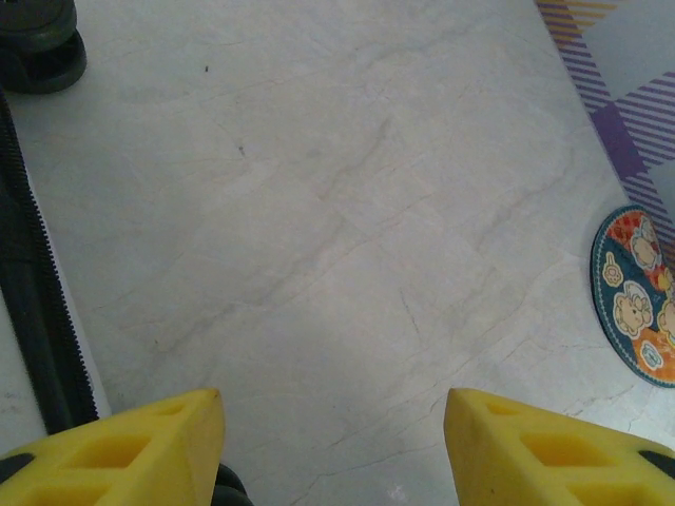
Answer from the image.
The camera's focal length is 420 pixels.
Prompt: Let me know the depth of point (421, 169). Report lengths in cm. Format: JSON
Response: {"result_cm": 33.7}

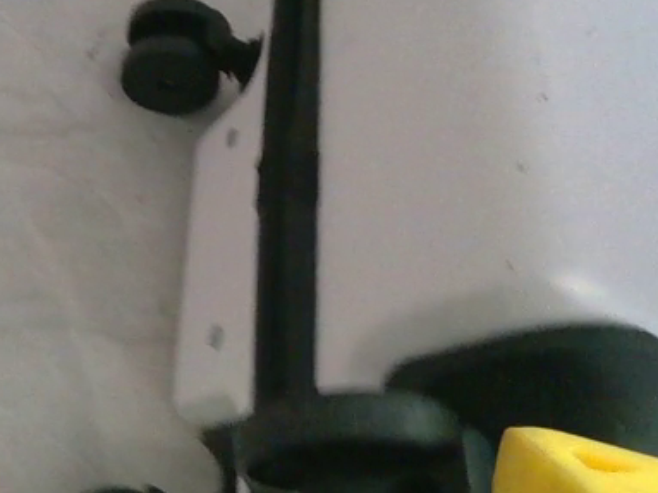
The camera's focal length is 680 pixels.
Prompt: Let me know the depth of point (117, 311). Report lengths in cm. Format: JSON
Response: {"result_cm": 33.5}

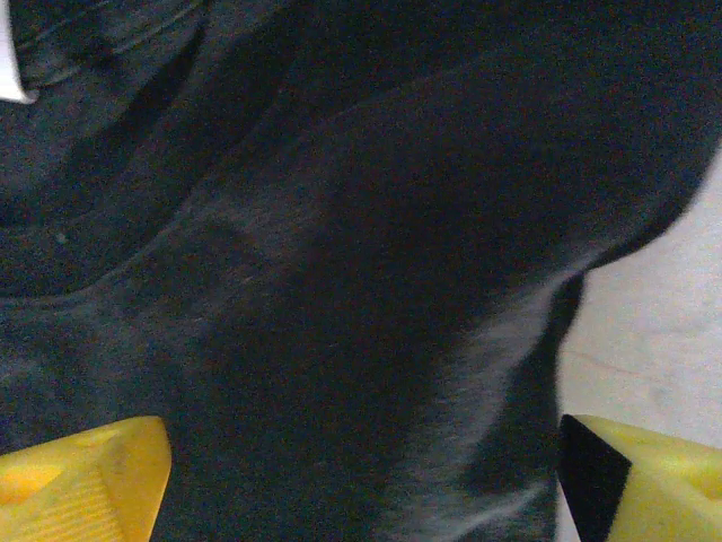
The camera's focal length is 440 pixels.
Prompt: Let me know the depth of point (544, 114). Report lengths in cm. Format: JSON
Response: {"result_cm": 9.7}

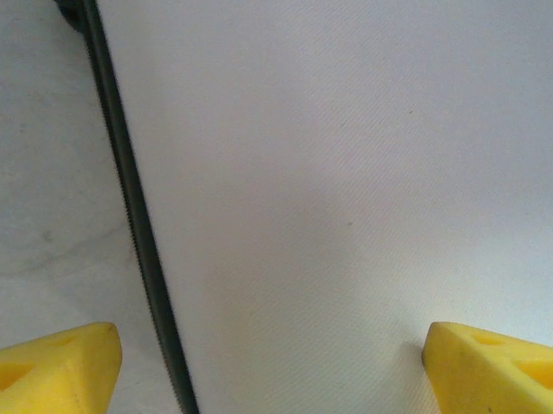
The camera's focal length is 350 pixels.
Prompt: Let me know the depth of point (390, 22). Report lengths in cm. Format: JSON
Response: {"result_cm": 12.1}

